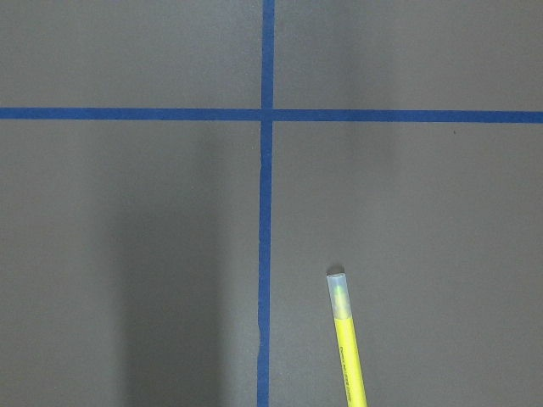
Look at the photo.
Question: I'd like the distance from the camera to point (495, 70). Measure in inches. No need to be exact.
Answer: 13

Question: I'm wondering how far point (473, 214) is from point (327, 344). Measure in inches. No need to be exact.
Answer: 7

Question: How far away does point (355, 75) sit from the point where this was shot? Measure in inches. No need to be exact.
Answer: 13

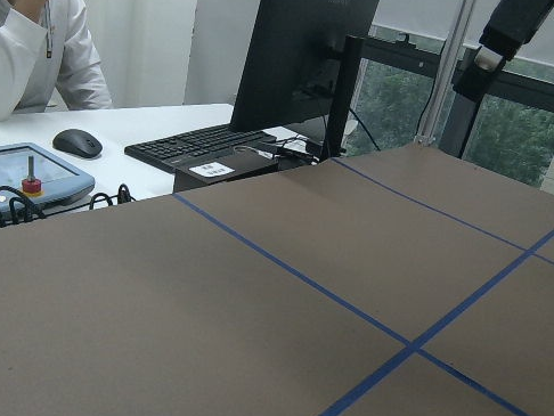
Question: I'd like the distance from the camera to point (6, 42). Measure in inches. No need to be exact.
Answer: 43

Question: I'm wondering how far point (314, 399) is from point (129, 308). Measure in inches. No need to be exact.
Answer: 8

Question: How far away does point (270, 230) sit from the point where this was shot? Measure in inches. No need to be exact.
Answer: 29

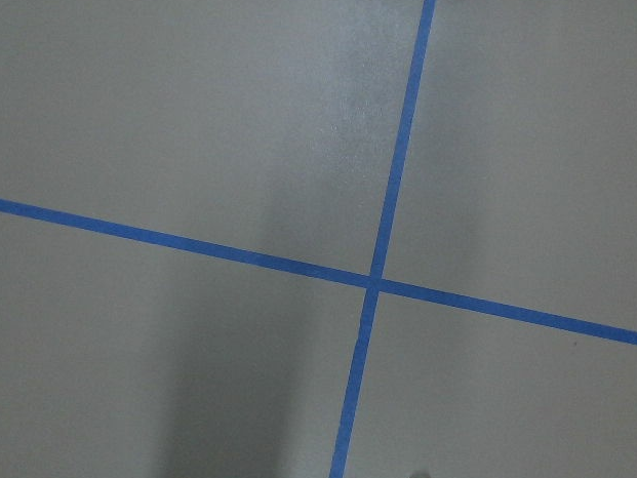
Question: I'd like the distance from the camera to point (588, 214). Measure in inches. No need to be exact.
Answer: 15

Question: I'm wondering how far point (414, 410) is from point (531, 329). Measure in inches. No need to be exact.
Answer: 4

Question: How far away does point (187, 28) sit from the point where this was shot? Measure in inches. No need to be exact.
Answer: 16

